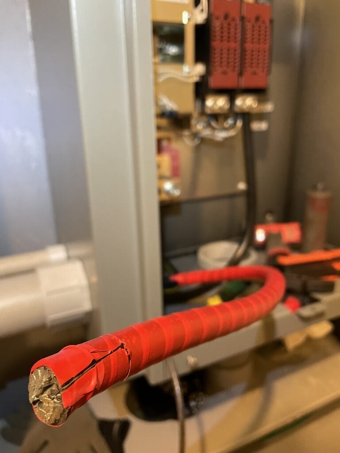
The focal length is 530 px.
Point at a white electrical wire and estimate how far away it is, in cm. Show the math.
Position in the image: (210, 133)
Endpoints: (183, 138), (241, 127)
Span in the image = sqrt((241 - 183)^2 + (138 - 127)^2) = 59 px
Physical span ≈ 9.9 cm
Distance from the camera = focal length * physical span / span in the image = 530 * 9.9 / 59 = 88.9 cm
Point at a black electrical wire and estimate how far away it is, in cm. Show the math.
Position in the image: (249, 191)
Endpoints: (235, 265), (249, 114)
Span in the image = sqrt((249 - 235)^2 + (265 - 114)^2) = 152 px
Physical span ≈ 25.2 cm
Distance from the camera = focal length * physical span / span in the image = 530 * 25.2 / 152 = 87.9 cm
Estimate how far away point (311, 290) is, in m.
0.757
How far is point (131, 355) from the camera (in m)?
0.464
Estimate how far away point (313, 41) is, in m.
0.891
